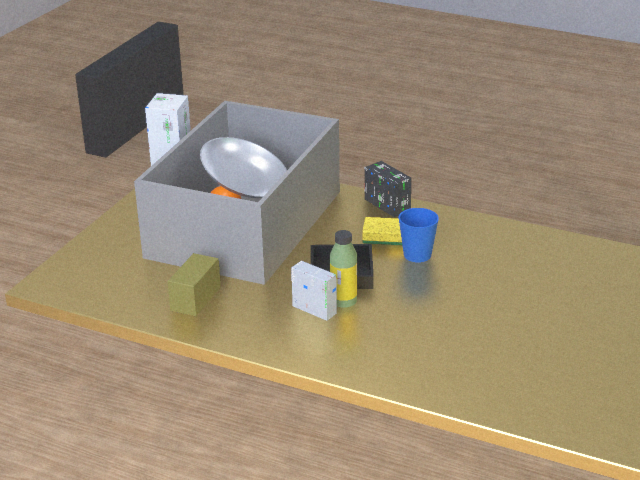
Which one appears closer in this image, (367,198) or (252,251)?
(252,251)

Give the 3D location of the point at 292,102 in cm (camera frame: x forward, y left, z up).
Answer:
(460.3, 10.4, 52.2)

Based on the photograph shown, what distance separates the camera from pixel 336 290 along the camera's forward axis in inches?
85.92

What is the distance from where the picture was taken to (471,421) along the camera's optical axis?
6.297 ft

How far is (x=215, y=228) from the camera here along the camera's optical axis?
2244 millimetres

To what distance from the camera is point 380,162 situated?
2.509m

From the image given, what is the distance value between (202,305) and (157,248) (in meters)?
0.192

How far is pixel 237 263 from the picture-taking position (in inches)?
89.19

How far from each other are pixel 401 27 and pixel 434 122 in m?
0.942

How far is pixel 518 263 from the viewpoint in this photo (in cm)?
231.2

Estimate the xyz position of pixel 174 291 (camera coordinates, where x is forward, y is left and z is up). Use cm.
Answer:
(216.9, 26.0, -9.2)

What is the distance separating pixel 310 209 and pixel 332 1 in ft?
10.732

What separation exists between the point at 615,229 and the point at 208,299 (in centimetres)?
191.6

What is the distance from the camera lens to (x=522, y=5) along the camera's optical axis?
204.59 inches

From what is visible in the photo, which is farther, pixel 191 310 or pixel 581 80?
pixel 581 80

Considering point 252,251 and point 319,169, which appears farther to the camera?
point 319,169

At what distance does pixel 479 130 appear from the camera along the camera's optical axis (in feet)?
14.338

